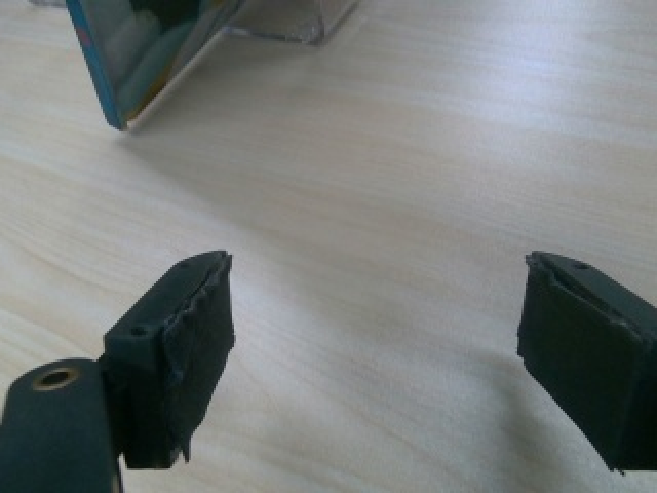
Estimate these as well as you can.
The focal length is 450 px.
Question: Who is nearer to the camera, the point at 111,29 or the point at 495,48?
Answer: point at 111,29

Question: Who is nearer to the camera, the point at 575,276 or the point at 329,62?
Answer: point at 575,276

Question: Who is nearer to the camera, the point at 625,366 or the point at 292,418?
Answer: point at 625,366

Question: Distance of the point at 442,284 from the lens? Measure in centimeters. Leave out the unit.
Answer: 13.9

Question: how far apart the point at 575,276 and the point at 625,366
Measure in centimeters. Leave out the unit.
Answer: 1.9

